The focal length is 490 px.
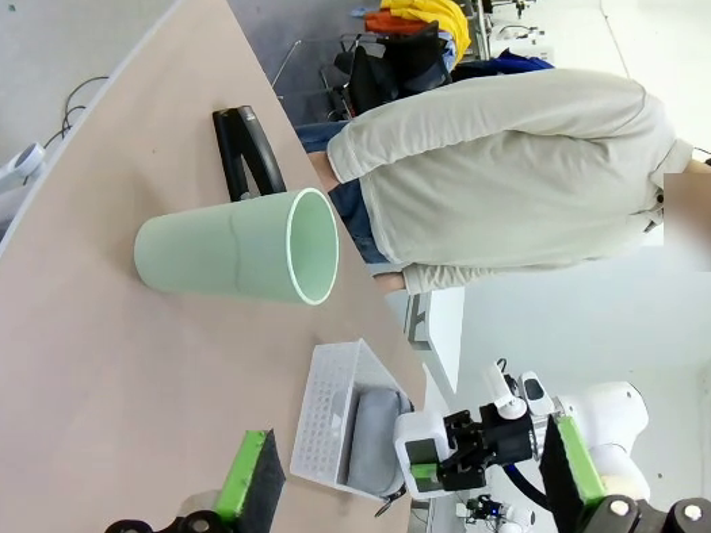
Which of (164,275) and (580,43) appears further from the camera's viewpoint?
(580,43)

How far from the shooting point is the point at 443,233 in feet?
3.04

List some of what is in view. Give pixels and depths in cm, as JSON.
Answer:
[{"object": "cup", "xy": [243, 245], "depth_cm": 34.0}]

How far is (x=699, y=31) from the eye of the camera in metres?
4.02

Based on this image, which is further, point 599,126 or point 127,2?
point 127,2

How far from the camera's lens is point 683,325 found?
10.001 feet

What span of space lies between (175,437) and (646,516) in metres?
0.43

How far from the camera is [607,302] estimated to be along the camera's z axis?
317.9 centimetres

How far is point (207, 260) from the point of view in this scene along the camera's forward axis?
1.174 ft

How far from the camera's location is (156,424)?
0.41m

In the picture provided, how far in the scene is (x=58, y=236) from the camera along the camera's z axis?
0.32m

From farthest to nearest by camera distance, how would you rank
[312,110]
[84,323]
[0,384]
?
[312,110]
[84,323]
[0,384]

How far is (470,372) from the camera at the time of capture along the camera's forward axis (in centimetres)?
417.0

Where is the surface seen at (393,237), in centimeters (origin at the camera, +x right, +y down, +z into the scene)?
(7.5, -5.9, 97.1)

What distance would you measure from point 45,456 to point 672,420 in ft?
13.83

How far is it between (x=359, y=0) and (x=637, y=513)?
417.2cm

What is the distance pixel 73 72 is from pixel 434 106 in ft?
3.74

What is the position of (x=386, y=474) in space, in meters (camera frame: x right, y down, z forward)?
(0.050, 0.347, 0.767)
